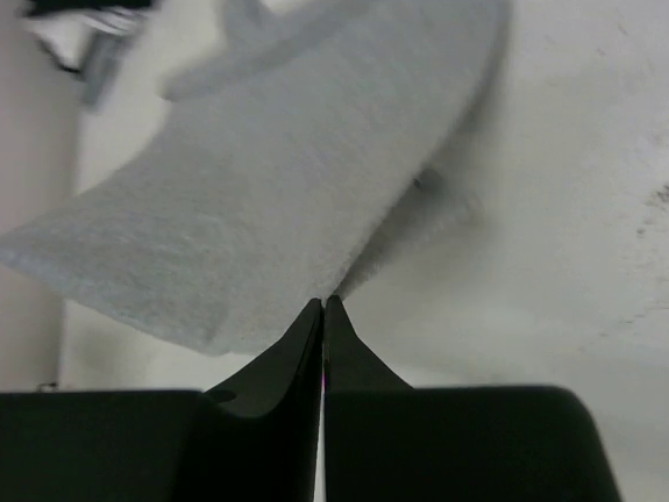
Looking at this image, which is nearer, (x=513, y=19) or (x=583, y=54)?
(x=583, y=54)

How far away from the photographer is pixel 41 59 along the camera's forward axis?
66.3 cm

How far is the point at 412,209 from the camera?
0.851 feet

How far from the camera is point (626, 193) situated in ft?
0.624

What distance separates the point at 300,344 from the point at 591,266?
0.154 meters

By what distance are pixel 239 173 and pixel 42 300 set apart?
530 mm

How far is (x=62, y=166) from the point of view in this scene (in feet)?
2.193

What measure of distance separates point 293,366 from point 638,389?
168 mm

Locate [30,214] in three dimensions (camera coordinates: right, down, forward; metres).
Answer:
(-0.465, -0.056, 0.699)

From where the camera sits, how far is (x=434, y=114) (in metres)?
0.253

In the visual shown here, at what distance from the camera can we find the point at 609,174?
19.5 centimetres

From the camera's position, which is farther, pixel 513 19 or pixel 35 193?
pixel 35 193

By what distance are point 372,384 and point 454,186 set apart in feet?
0.598

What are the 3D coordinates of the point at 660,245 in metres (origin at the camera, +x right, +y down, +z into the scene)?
(0.132, -0.002, 0.182)

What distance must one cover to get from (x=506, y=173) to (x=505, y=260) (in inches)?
1.70

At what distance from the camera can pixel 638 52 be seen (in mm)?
188

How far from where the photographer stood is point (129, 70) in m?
0.518

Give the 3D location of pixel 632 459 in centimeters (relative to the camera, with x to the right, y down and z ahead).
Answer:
(12.3, 8.7, 18.6)

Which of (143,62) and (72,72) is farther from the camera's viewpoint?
(72,72)

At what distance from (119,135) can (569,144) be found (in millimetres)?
489

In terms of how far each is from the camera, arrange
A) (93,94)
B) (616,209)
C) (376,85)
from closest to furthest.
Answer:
(616,209) → (376,85) → (93,94)

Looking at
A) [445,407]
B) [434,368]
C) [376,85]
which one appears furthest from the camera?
[376,85]

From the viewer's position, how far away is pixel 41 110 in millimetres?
704
